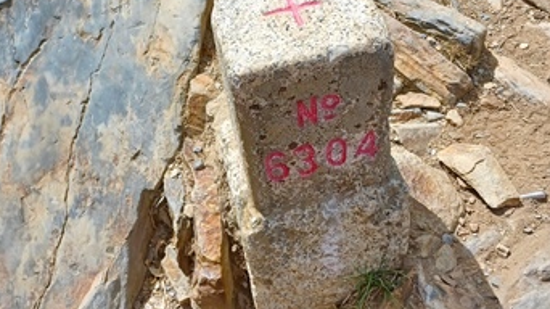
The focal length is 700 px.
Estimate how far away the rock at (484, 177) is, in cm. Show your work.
Endpoints: (451, 144), (517, 206)
Actual size: about 13.0 cm
Apparent size = sqrt((517 - 451)^2 + (206 - 144)^2) = 91 px
Depth = focal length * actual size / apparent size = 700 * 13.0 / 91 = 100.0 cm
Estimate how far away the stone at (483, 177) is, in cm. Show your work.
Endpoints: (451, 144), (518, 206)
Actual size: about 13.0 cm
Apparent size = sqrt((518 - 451)^2 + (206 - 144)^2) = 91 px
Depth = focal length * actual size / apparent size = 700 * 13.0 / 91 = 100.0 cm
